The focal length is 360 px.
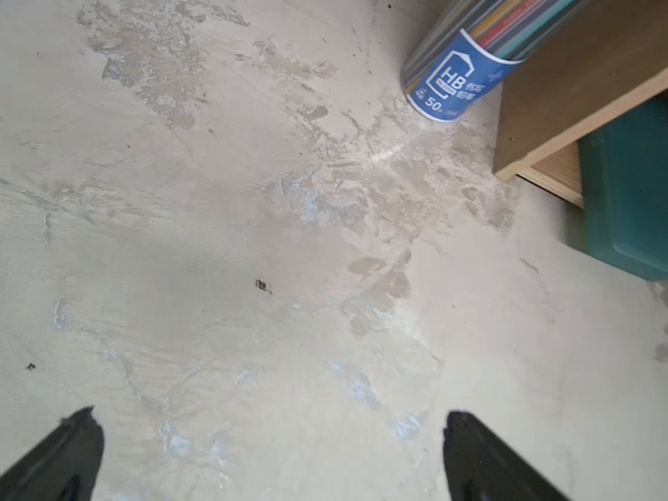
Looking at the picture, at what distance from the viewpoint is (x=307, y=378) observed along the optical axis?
224mm

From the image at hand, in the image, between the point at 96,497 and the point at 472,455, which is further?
the point at 96,497

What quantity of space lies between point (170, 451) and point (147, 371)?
41mm

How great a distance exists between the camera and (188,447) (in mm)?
189

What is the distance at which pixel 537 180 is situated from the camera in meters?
0.33

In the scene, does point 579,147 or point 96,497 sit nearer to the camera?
point 96,497

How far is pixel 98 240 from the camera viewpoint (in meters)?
0.20

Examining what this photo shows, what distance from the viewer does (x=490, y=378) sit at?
0.899 feet

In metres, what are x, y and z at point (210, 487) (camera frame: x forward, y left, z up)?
(0.189, 0.066, -0.117)

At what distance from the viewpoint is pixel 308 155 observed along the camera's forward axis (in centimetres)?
26.9

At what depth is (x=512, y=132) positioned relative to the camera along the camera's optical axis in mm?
333

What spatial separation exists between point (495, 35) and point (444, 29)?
39 mm

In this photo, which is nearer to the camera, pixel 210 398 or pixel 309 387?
pixel 210 398

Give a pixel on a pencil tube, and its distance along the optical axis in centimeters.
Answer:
(462, 69), 27.9 centimeters

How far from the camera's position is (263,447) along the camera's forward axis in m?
0.20

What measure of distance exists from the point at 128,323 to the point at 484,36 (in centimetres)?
28.9

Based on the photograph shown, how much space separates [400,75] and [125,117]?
9.33 inches

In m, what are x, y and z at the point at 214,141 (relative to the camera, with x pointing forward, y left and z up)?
(0.243, 0.086, 0.073)
